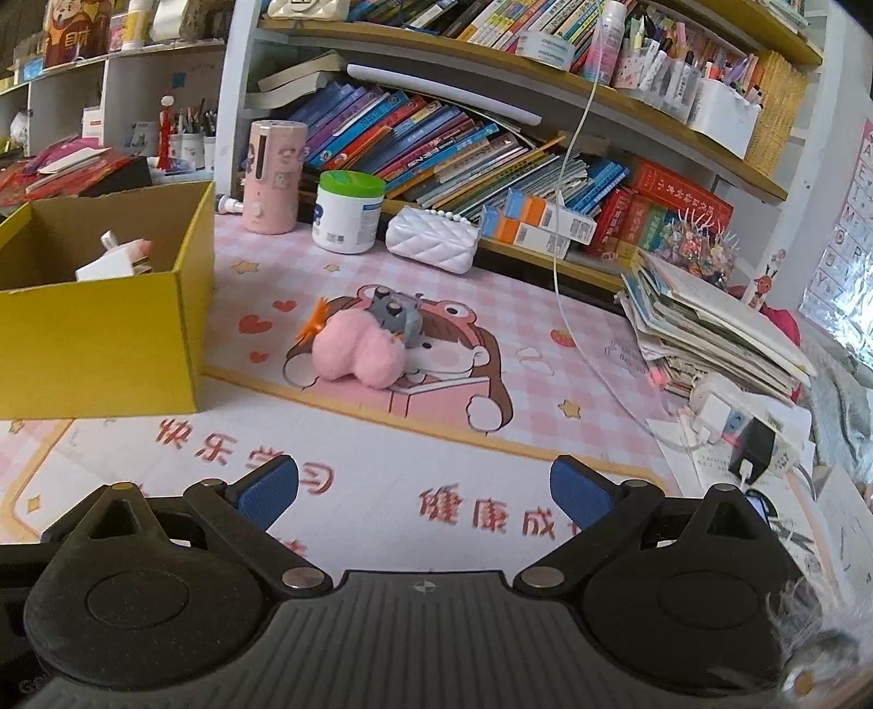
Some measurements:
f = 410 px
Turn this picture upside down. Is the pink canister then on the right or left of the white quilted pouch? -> Right.
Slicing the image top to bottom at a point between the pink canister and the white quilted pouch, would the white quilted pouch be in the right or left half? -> Right.
